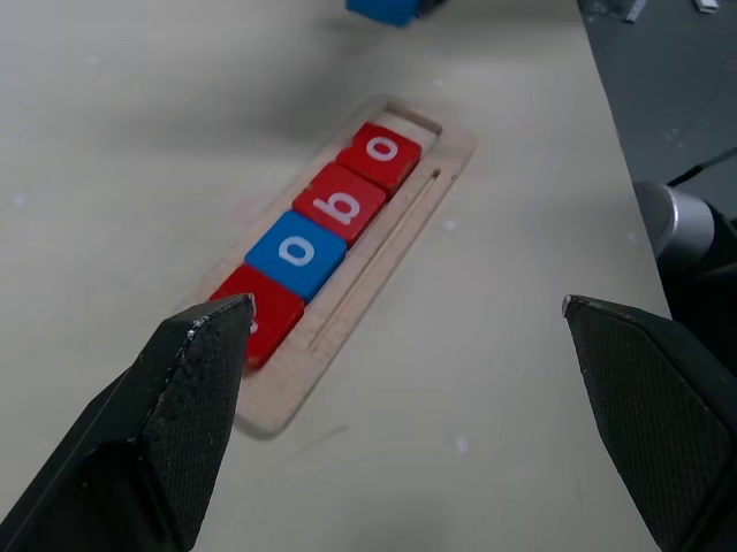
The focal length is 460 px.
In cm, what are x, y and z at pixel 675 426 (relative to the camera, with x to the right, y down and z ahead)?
(4.6, 2.2, 6.7)

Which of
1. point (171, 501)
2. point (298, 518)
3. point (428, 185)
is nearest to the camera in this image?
point (171, 501)

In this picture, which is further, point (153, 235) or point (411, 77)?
point (411, 77)

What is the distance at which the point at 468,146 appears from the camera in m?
0.22

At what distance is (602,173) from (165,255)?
0.21 m

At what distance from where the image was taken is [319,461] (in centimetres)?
15.0

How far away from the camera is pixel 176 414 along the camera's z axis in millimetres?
66

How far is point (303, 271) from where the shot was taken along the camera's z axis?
0.580 ft

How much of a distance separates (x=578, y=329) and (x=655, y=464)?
0.100 feet

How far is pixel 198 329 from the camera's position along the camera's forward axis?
0.245 feet

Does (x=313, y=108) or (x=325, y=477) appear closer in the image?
(x=325, y=477)

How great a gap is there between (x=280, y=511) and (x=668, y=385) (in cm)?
11.8

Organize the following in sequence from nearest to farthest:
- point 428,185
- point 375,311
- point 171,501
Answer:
point 171,501 → point 375,311 → point 428,185

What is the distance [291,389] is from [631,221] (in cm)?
17.1

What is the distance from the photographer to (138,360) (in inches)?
2.71

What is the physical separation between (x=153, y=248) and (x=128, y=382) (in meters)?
0.14

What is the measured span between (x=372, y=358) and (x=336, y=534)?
5.8 cm

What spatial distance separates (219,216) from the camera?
0.642 feet

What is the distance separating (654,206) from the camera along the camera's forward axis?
35.0 cm

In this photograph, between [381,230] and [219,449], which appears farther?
[381,230]

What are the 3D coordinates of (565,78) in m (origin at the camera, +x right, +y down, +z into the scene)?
(0.113, -0.114, 0.257)

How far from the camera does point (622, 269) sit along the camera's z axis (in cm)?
19.7

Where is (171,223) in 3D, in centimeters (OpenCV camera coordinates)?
(-8.3, -2.3, 19.2)
